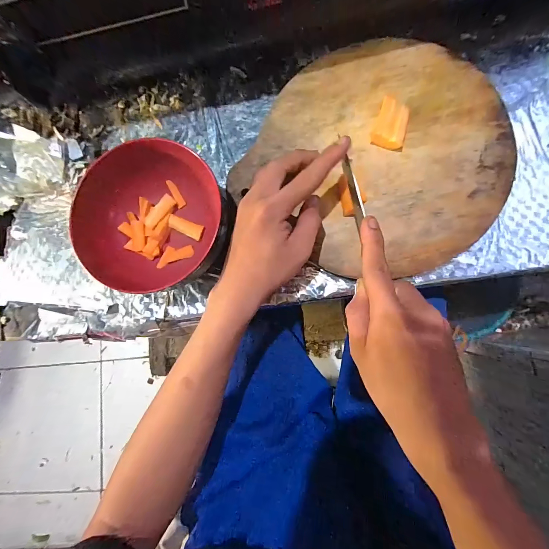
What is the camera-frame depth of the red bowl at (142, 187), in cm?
28.1
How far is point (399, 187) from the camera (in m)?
0.26
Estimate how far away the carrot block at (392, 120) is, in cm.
26.5
